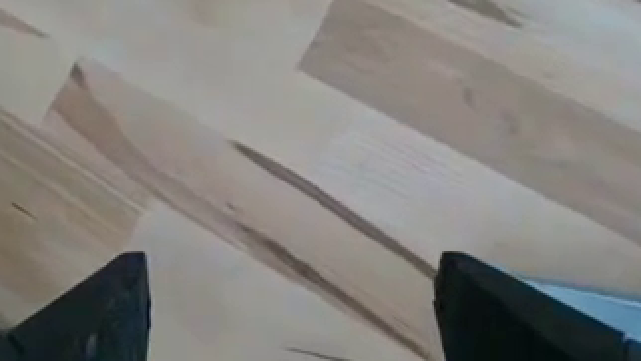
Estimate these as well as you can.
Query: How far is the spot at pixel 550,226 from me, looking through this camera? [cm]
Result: 29.1 cm.
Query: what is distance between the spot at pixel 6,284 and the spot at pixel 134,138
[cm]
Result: 9.8 cm.
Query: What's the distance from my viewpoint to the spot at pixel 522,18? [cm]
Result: 30.4 cm.
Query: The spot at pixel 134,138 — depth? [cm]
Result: 31.2 cm.
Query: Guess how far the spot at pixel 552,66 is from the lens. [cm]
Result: 30.0 cm.
